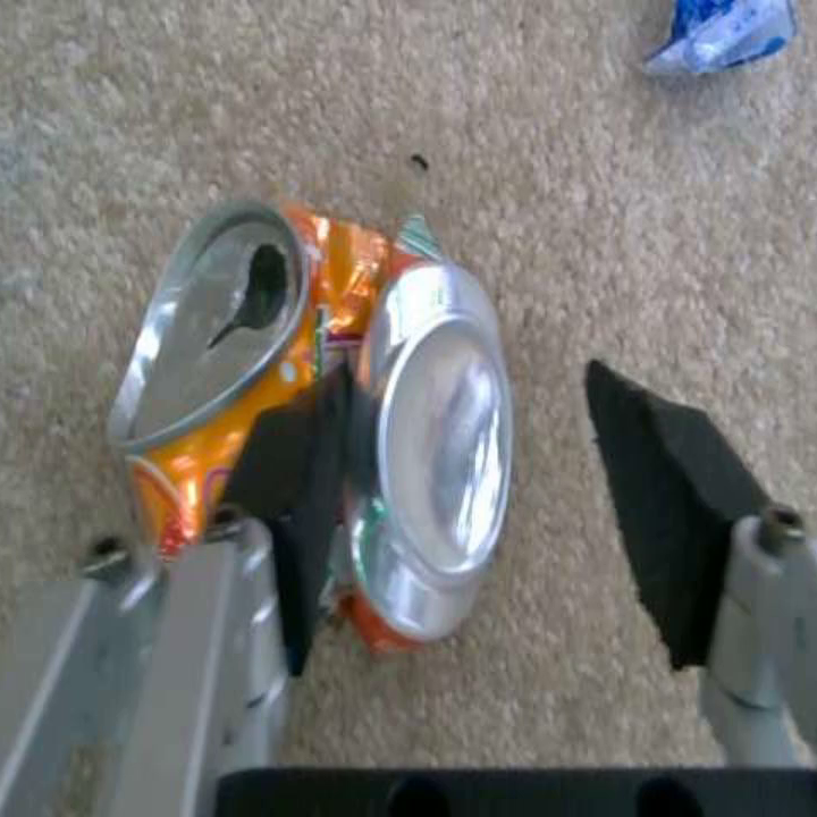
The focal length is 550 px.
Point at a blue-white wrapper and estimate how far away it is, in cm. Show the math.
Pixel: (717, 35)
Edges: (671, 37), (793, 37)
Size in pixels = 793 - 671 = 122 px
Physical size ≈ 3.7 cm
Depth = focal length × physical size / size in pixels = 550 × 3.7 / 122 = 16.7 cm
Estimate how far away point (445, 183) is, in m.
0.163
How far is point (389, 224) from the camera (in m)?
0.157
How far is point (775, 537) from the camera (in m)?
0.076
